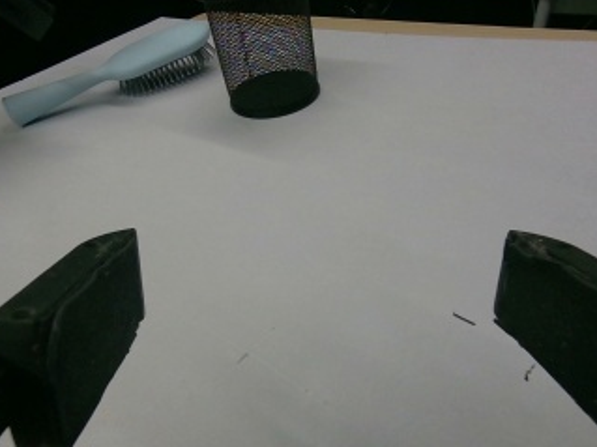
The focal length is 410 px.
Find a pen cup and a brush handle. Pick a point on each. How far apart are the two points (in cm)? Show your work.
Pen cup: pixel (261, 30), depth ≈ 29.9 cm
Brush handle: pixel (27, 105), depth ≈ 41.9 cm
Gap in the image plane ≈ 25.0 cm
Depth gap = 41.9 - 29.9 = 12.0 cm
Total distance = √(gap in the image plane² + depth gap²) = √(25.0² + 12.0²) = 27.7 cm
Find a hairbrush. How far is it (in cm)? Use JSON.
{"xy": [167, 57], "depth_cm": 40.8}
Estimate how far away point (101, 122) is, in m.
0.40
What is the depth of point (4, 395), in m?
0.06
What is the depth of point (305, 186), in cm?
26.9
